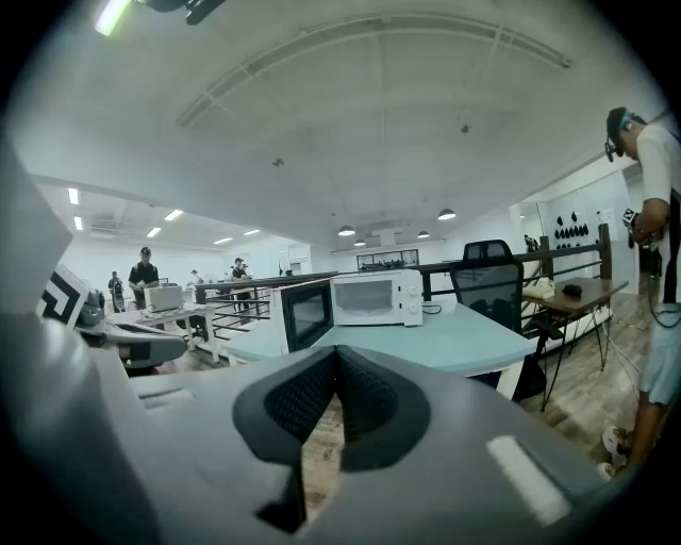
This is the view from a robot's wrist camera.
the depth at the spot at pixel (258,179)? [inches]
106 inches.

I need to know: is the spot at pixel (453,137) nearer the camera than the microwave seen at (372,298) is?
No.

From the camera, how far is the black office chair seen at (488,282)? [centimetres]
97 centimetres.

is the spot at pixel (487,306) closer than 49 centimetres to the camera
No.

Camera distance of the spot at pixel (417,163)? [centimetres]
291 centimetres.

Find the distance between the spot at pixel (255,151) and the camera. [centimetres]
223 centimetres.

